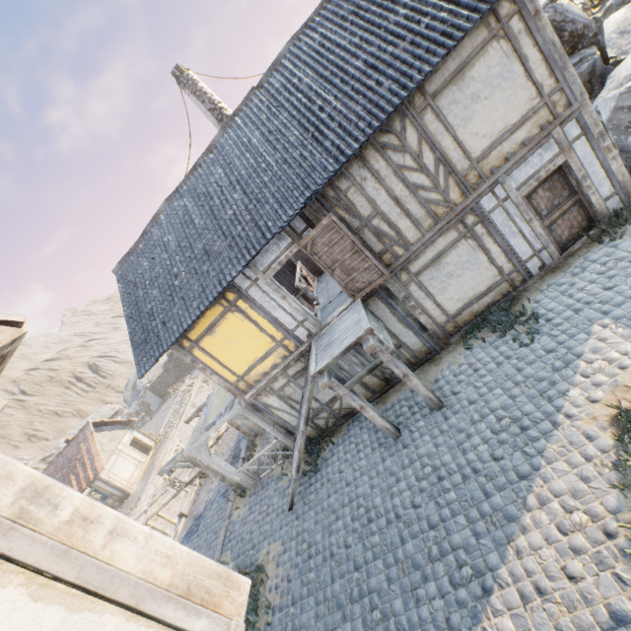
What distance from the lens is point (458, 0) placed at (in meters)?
6.10

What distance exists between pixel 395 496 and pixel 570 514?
3.40m

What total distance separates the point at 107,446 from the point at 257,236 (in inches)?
1076

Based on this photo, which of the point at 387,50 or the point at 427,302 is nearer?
the point at 387,50

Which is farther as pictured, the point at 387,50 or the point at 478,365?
the point at 478,365

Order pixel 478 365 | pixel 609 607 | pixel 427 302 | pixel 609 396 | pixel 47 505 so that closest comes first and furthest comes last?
1. pixel 47 505
2. pixel 609 607
3. pixel 609 396
4. pixel 478 365
5. pixel 427 302

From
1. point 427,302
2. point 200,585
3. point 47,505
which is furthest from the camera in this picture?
point 427,302

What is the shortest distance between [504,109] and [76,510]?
9671mm

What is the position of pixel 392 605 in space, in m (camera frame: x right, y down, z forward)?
(1.43, 5.36, 5.83)

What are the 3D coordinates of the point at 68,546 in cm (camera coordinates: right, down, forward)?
(-184, 173, 236)

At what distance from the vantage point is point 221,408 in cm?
1105

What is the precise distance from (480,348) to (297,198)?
610cm

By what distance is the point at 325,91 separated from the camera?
7613mm

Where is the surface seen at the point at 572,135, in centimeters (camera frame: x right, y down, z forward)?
(584, -409, 717)

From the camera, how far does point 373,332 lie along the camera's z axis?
714 cm

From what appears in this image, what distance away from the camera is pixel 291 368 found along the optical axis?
9711 millimetres

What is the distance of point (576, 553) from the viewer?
14.9 ft

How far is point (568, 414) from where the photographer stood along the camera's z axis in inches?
229

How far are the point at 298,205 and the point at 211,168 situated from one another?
13.3 feet

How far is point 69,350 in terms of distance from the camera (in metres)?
77.6

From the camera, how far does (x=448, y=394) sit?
26.8 ft

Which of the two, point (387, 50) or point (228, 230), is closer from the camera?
point (387, 50)

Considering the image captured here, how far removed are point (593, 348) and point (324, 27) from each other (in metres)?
9.83
